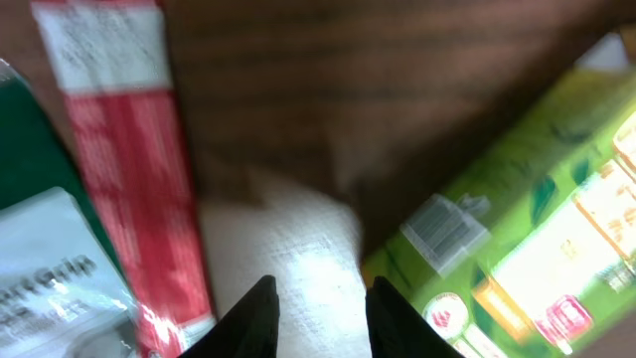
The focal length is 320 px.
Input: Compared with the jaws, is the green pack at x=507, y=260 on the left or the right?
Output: That's right.
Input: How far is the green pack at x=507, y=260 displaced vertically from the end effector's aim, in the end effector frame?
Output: I'd say 9 millimetres up.
